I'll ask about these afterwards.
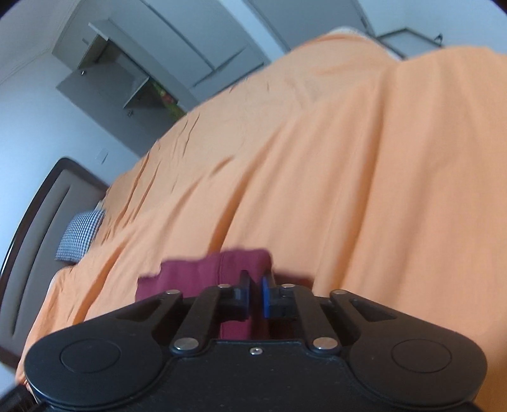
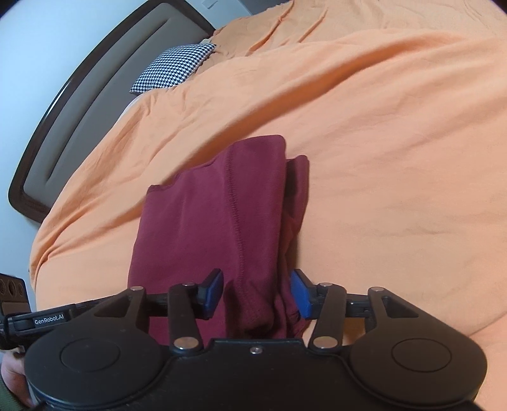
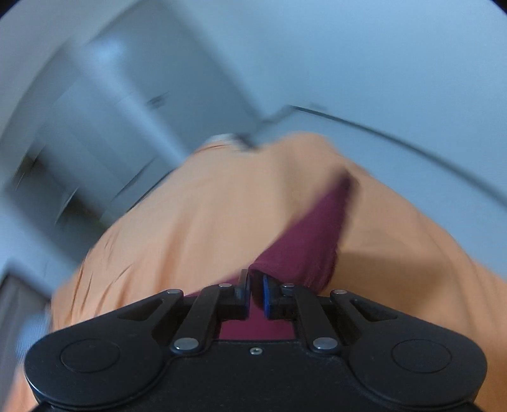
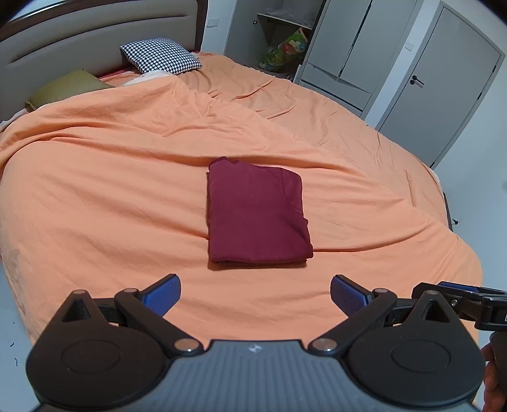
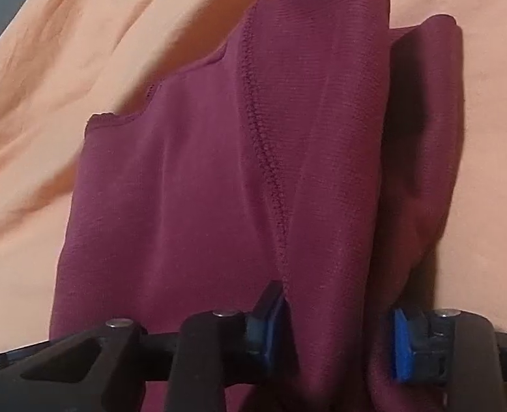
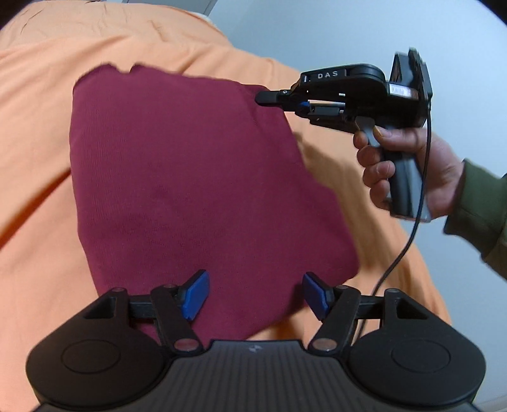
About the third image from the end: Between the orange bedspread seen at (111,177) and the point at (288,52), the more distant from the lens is the point at (288,52).
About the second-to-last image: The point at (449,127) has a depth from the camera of 0.132 m.
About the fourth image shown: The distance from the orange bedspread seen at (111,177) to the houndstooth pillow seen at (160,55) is 1.212 m.
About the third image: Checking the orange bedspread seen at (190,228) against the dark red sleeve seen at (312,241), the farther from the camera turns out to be the orange bedspread.
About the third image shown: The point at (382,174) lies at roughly 1.232 m from the camera.
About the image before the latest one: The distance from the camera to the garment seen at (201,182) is 0.169 m.
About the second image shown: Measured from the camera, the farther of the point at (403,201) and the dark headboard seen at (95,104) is the dark headboard seen at (95,104).
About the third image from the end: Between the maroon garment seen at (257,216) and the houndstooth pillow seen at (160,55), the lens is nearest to the maroon garment.
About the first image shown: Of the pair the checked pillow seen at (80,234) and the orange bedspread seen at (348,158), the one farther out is the checked pillow.
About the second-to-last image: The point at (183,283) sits 0.167 m from the camera.
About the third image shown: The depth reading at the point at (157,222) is 0.947 m.
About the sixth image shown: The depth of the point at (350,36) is 1.052 m.
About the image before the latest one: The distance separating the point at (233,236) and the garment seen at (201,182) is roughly 0.029 m.
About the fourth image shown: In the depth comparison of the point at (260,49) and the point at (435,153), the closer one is the point at (435,153).
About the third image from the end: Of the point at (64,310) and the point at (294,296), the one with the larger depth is the point at (294,296).
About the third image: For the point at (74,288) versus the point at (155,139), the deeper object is the point at (155,139).
